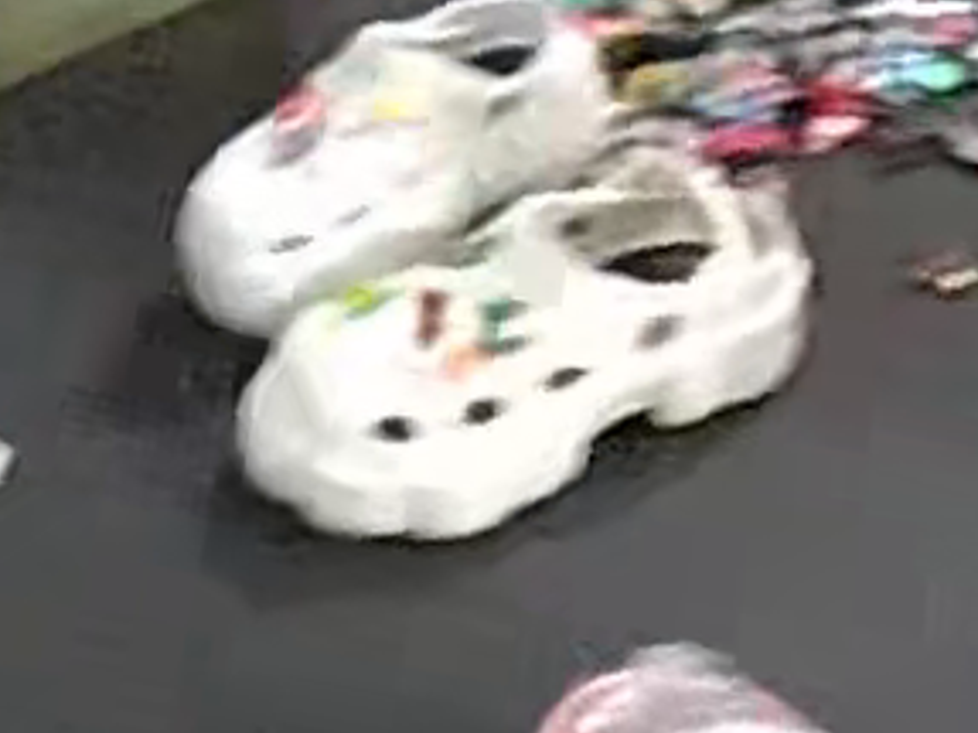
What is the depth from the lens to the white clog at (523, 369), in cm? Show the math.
Edge pixels: (252, 487), (798, 223)
Real size across the view ~ 28.1 cm
Size in the image = sqrt((798 - 252)**2 + (487 - 223)**2) = 606 px
Focal length ~ 2010 px
Distance from the camera = focal length * real size / size in the image = 2010 * 28.1 / 606 = 93.2 cm
